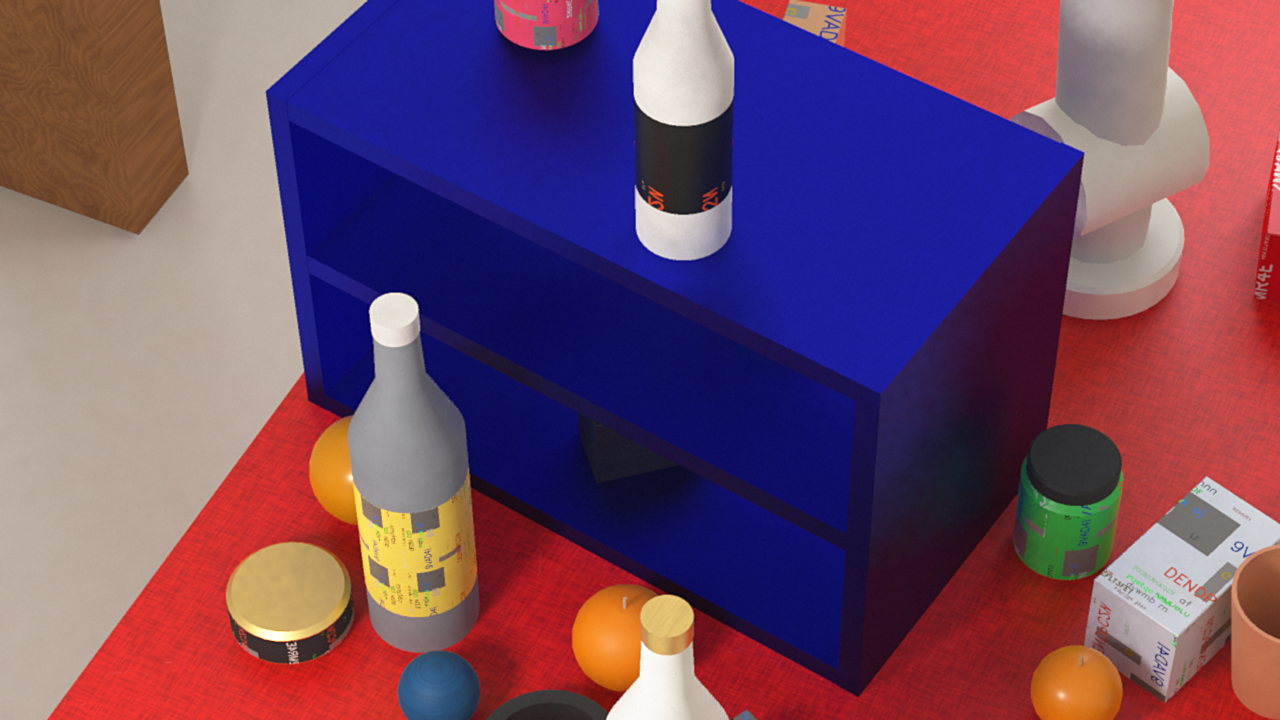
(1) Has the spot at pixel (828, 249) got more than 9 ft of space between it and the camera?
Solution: No
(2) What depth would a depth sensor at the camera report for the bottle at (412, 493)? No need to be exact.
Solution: ~6 ft
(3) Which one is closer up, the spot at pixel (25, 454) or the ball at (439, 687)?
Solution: The ball at (439, 687)
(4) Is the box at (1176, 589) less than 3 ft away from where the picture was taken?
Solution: No
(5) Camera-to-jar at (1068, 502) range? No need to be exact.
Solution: ~7 ft
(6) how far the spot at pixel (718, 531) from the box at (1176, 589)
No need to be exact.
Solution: ~1 ft
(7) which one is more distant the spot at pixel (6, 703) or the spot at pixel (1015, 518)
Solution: The spot at pixel (6, 703)
